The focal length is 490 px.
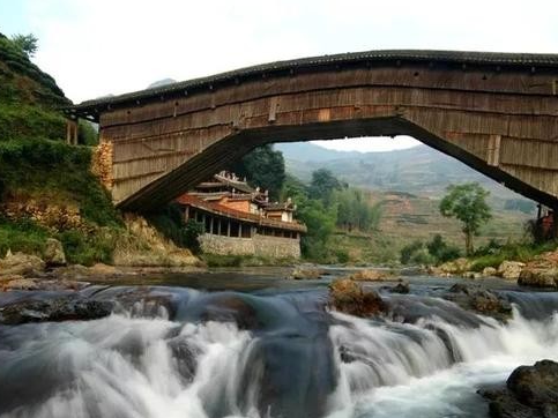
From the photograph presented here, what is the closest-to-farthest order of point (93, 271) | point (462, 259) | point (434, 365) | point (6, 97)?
point (434, 365) < point (93, 271) < point (462, 259) < point (6, 97)

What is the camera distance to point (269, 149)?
6715 cm

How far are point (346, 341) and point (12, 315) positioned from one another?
213 inches

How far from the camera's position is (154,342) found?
23.8ft

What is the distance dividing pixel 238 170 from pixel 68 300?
180 ft

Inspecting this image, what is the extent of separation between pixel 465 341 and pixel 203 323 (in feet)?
15.3

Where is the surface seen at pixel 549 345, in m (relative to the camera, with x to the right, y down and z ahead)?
(5.33, 2.70, 9.55)

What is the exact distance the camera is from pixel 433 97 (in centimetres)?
2171

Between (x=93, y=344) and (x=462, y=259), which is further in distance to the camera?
(x=462, y=259)

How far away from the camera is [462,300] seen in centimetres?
1059

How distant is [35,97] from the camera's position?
110 feet

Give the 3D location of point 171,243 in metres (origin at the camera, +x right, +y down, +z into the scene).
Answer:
(-6.69, 2.13, 30.43)

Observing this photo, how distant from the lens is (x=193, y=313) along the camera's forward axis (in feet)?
28.5

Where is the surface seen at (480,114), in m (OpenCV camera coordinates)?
(8.59, -4.02, 21.02)

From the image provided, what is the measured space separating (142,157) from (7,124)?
7.21m

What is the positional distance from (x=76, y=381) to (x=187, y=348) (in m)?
1.73

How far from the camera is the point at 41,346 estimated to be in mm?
6653

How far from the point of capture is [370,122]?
23.3 meters

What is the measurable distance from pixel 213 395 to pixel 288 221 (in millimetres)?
49423

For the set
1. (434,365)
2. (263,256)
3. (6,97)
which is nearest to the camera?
(434,365)

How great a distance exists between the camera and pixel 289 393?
6333 mm

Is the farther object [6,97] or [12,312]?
[6,97]

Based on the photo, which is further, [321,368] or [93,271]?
[93,271]
